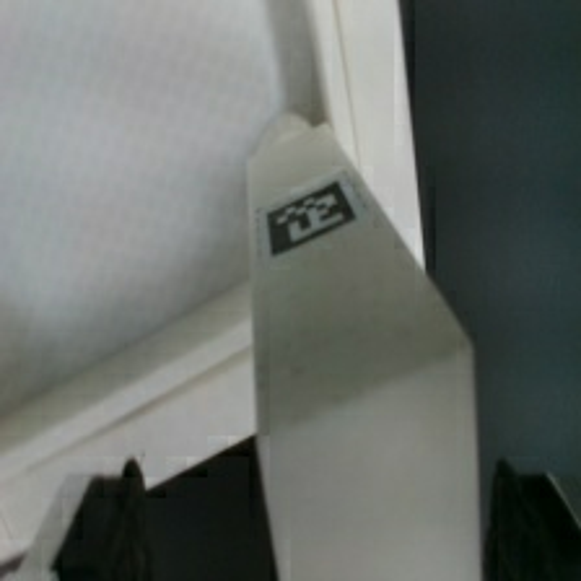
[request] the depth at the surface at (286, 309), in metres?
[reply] 0.079m
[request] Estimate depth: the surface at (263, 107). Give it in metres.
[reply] 0.174m
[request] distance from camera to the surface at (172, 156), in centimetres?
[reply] 17.5cm
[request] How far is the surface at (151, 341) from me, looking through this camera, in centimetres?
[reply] 18.4cm
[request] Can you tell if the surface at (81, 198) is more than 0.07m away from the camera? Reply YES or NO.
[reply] YES
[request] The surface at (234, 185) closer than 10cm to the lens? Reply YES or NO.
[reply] NO
